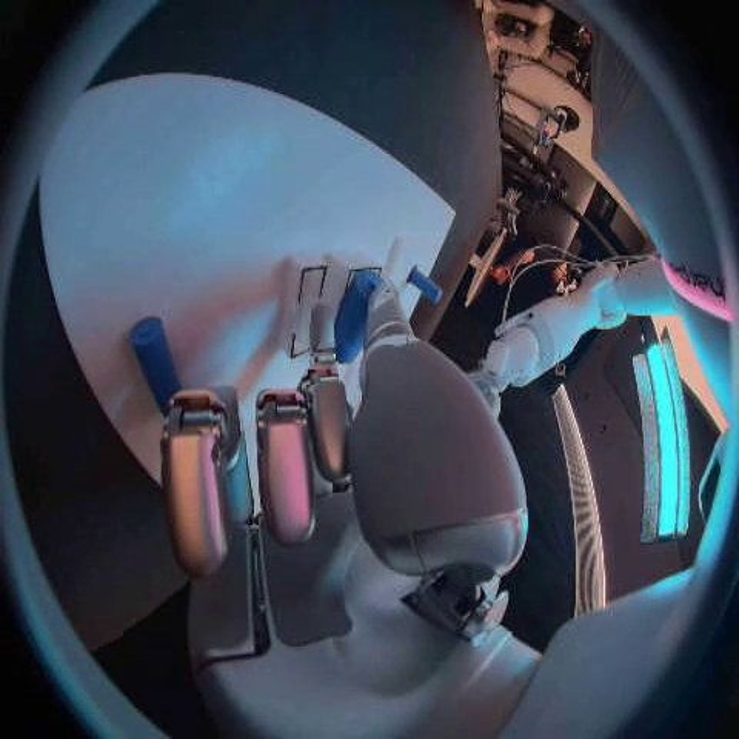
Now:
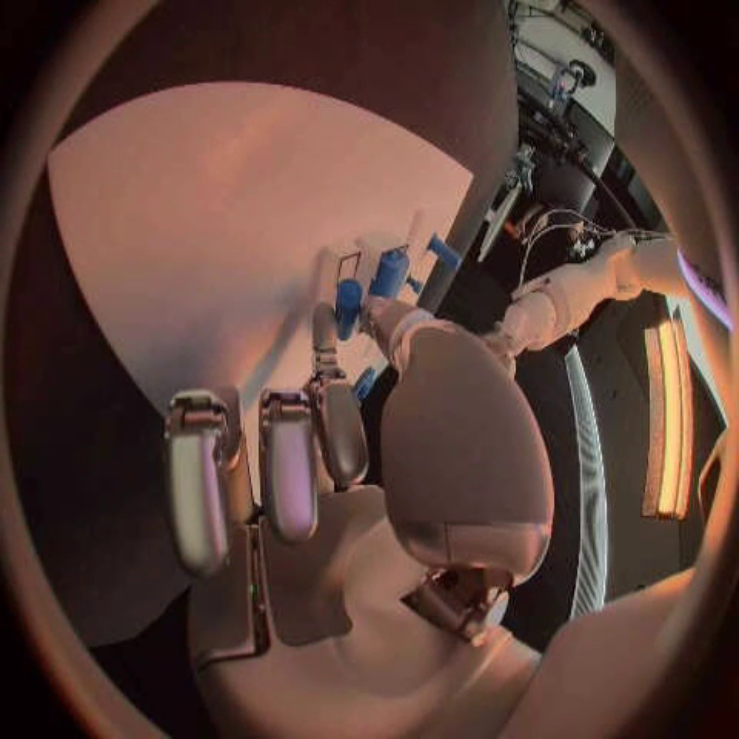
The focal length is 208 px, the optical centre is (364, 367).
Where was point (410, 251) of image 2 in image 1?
[386, 276]
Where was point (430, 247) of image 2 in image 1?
[410, 278]
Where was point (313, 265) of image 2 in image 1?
[279, 275]
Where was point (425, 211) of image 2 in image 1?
[404, 240]
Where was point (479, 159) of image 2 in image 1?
[461, 195]
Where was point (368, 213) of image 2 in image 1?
[340, 230]
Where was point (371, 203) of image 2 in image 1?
[344, 220]
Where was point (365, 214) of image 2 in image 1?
[337, 231]
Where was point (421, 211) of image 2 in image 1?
[399, 239]
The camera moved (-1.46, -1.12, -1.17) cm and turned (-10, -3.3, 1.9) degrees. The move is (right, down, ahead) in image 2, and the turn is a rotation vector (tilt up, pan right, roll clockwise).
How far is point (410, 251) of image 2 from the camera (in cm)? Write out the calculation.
In image 1: (386, 276)
Lens distortion: too large to triangulate
Estimated depth ≈ 20.5 cm
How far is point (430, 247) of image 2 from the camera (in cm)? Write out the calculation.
In image 1: (410, 278)
Lens distortion: too large to triangulate
Estimated depth ≈ 23.8 cm
